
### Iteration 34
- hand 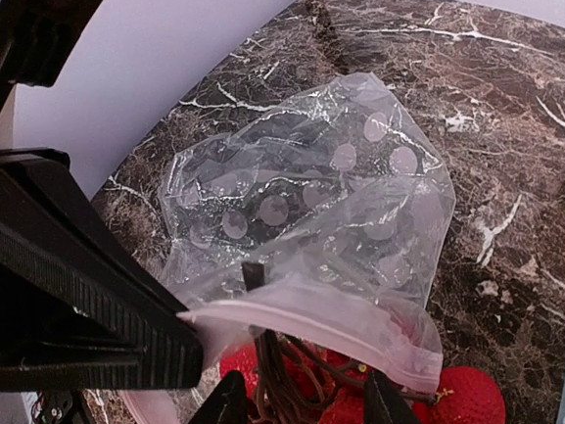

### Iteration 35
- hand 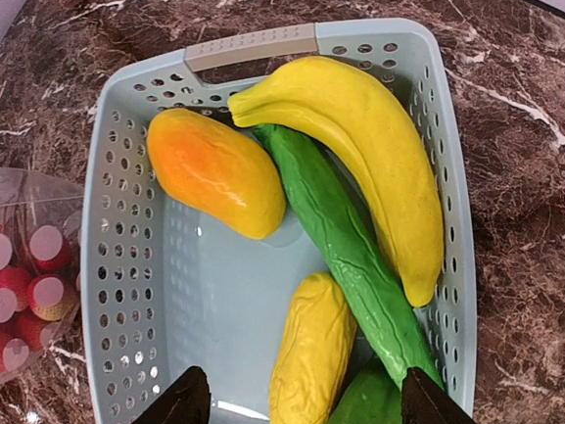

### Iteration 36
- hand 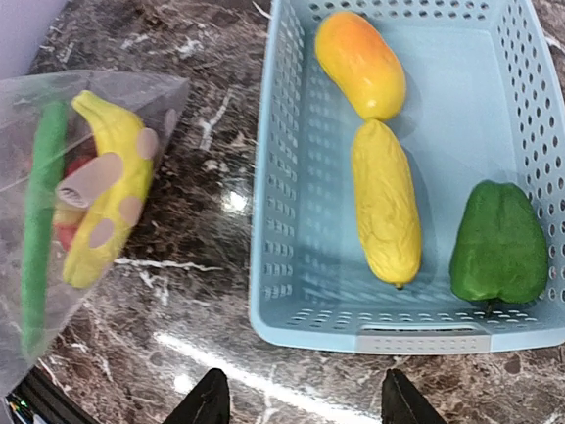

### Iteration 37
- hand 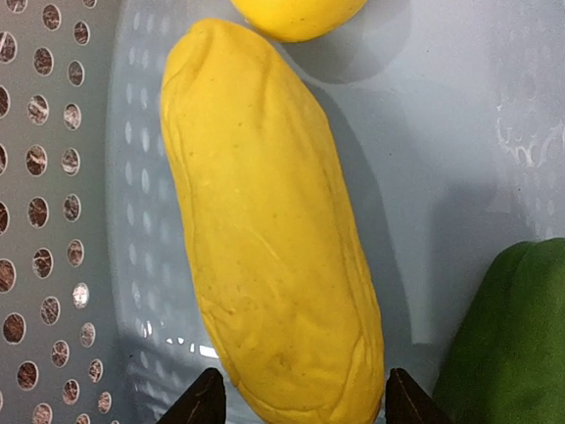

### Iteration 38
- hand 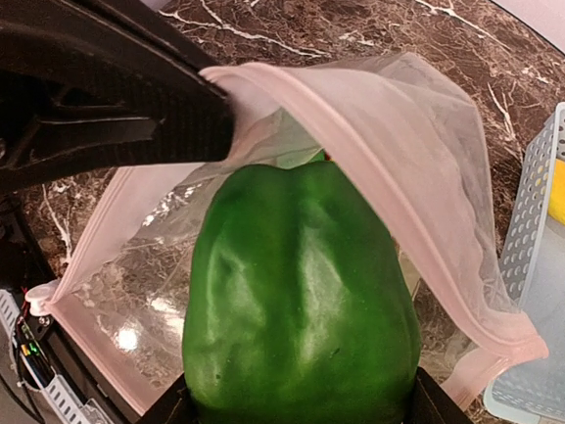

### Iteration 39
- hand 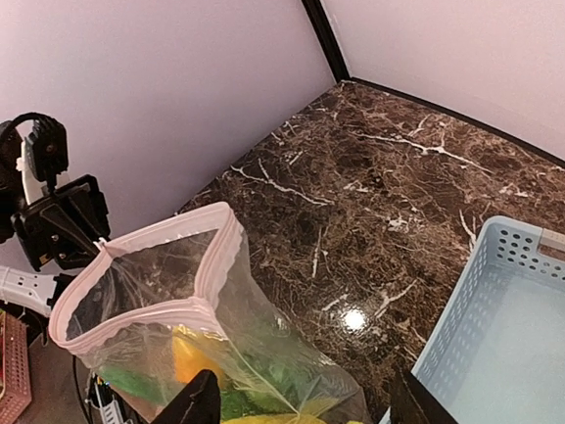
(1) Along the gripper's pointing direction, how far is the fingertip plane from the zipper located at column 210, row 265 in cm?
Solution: 4.9
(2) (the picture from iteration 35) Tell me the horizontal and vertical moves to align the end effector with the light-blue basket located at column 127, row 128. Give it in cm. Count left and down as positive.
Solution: +12.6, -5.3
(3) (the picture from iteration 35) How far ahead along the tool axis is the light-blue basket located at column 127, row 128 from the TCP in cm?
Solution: 15.3
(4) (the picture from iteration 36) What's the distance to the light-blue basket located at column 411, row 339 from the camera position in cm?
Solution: 17.5
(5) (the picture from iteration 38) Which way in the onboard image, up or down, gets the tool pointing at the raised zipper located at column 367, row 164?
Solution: up
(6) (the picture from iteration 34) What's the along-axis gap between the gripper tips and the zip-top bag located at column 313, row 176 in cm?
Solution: 23.3
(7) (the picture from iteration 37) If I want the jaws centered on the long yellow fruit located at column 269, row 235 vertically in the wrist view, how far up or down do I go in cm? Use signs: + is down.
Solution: -5.5
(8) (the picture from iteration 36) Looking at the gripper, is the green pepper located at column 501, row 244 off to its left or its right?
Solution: right
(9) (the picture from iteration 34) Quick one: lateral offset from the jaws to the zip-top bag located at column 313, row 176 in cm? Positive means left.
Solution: -0.8
